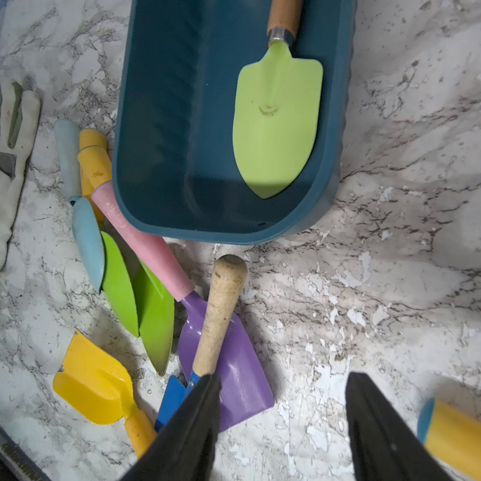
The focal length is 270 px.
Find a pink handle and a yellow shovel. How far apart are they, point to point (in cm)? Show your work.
Pink handle: pixel (150, 247), depth ≈ 19.9 cm
Yellow shovel: pixel (93, 383), depth ≈ 27.2 cm
Gap across the image ≈ 15.9 cm
Depth gap = 27.2 − 19.9 = 7.3 cm
Straight-line distance = √(gap across the image² + depth gap²) = √(15.9² + 7.3²) = 17.5 cm
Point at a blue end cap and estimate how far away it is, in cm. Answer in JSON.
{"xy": [425, 418], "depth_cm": 14.4}
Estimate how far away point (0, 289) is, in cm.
38.4
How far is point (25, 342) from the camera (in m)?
0.35
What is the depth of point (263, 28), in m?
0.22
